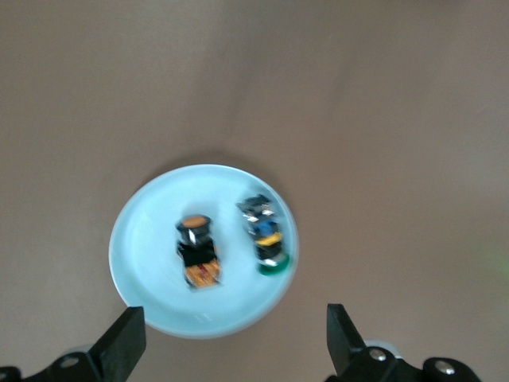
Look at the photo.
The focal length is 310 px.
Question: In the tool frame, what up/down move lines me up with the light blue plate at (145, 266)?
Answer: 2.6 centimeters down

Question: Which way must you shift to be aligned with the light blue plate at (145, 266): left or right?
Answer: left

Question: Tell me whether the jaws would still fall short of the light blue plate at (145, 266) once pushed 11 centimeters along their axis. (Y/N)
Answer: Y

